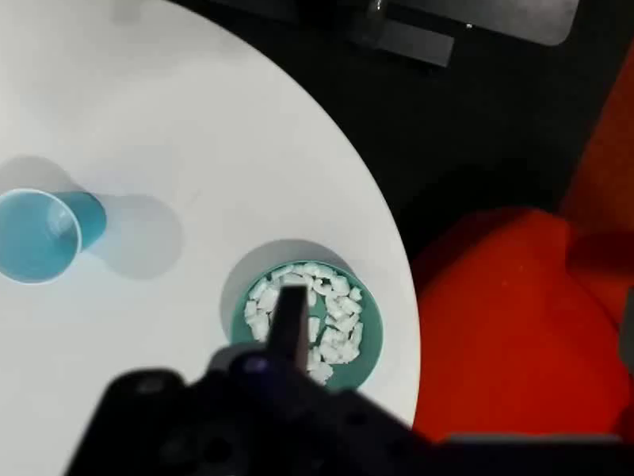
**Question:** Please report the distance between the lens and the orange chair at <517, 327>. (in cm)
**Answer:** around 107.6 centimeters

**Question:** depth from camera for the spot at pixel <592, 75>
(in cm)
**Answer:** around 153.3 centimeters

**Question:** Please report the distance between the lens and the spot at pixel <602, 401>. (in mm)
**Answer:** around 1103 millimeters

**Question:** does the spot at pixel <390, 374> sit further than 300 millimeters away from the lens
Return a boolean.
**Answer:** true

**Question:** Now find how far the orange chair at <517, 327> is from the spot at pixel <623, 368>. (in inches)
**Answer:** around 9.2 inches

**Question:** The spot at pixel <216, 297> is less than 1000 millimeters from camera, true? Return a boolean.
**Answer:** true

